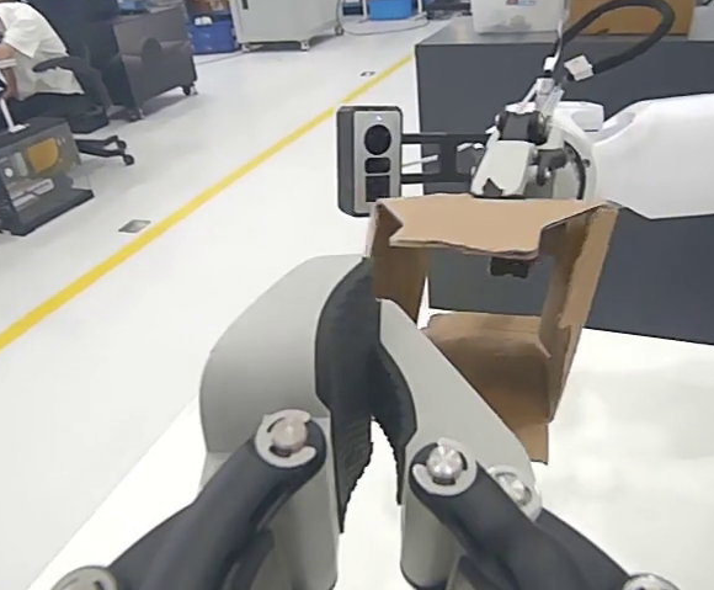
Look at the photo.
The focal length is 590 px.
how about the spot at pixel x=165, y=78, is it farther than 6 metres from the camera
nope
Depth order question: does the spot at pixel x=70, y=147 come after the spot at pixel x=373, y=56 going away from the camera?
nope
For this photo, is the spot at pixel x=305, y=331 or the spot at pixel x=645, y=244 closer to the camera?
the spot at pixel x=305, y=331
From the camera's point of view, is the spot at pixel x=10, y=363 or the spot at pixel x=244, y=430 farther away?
the spot at pixel x=10, y=363
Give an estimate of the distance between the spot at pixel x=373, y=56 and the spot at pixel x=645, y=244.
4.46 metres
